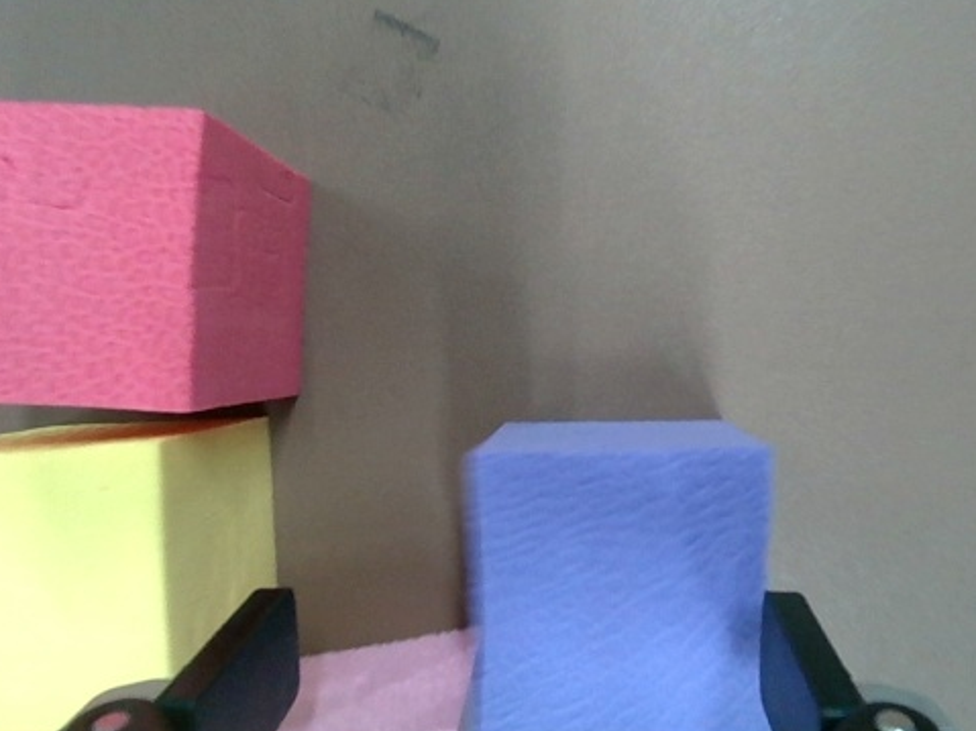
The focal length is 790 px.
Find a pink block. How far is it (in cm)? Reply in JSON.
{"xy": [113, 259], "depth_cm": 15.3}
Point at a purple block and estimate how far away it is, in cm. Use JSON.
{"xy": [616, 532], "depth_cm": 15.1}
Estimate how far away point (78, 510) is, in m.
0.151
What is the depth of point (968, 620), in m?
0.213
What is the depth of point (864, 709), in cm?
10.9
